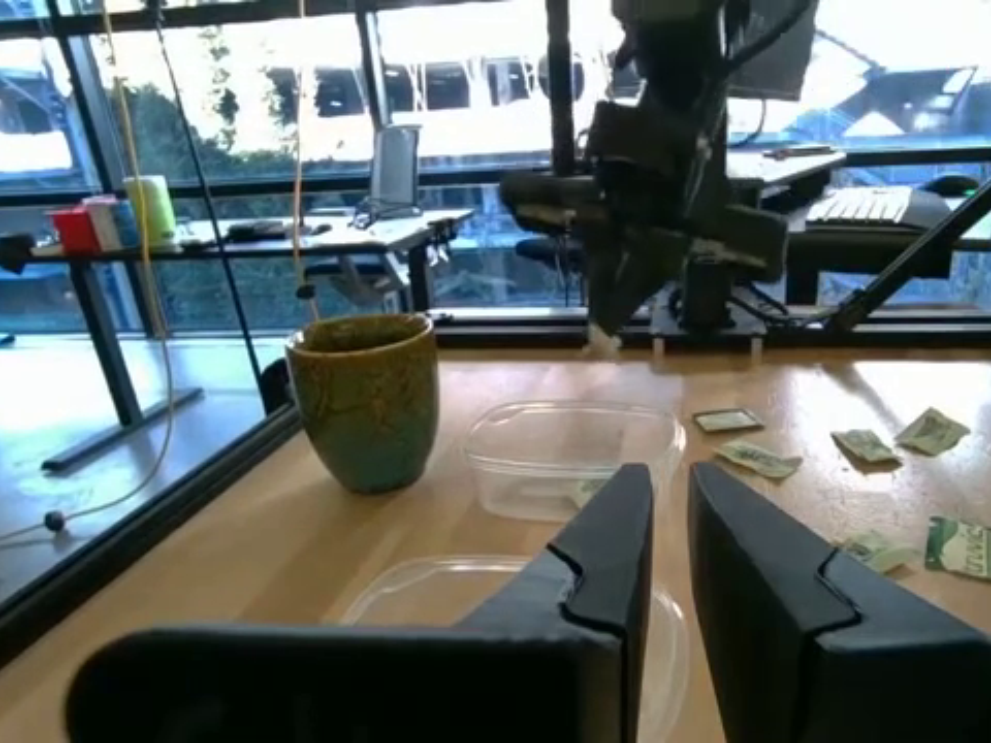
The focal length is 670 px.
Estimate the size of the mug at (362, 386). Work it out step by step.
Physical span ≈ 13.2 cm
Opposite edges: (359, 316), (368, 491)
Apparent span = sqrt((368 - 359)^2 + (491 - 316)^2) = 175 px
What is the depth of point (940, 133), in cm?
290.5
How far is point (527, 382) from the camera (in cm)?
68.0
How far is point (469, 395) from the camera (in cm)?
65.7
